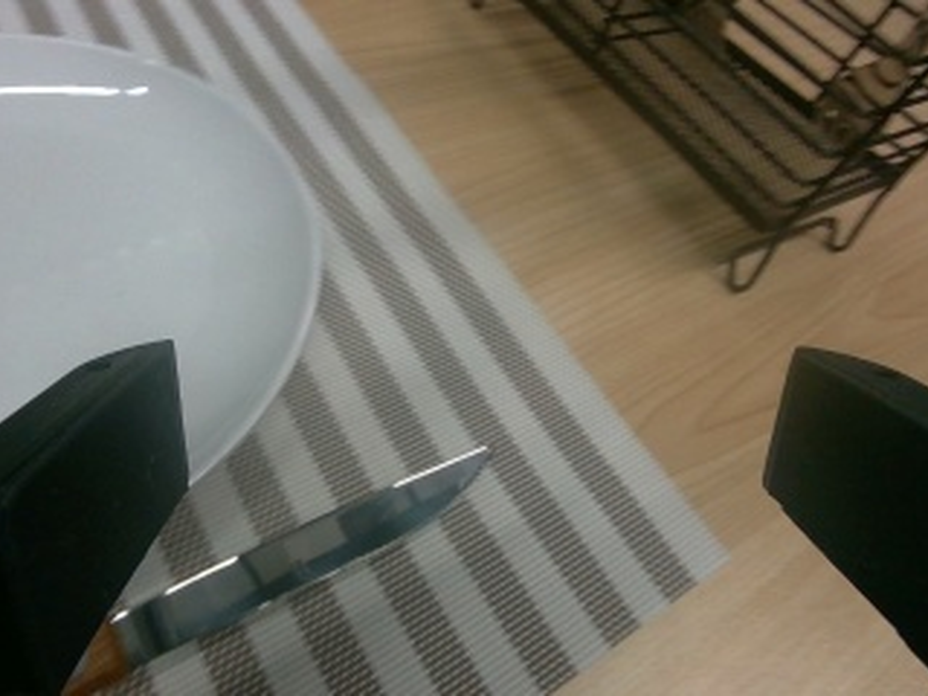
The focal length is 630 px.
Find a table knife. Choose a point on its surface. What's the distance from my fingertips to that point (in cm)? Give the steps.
Where the fingertips would meet: pixel (471, 390), depth ≈ 11.4 cm
Table knife: pixel (308, 552), depth ≈ 16.2 cm
Forward = object depth - fingertip depth = 16.2 - 11.4 = 4.8 cm
Right of the fingertips ≈ -3.8 cm
Down from the fingertips ≈ 4.5 cm
Distance = √(forward² + right² + down²) = √(4.8² + (-3.8)² + 4.5²) = 7.6 cm
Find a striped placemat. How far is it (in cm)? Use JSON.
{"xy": [485, 378], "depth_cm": 20.3}
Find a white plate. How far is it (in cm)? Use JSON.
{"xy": [21, 247], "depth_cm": 19.8}
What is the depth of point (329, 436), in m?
0.184
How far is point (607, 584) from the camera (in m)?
0.173
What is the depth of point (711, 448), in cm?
20.3
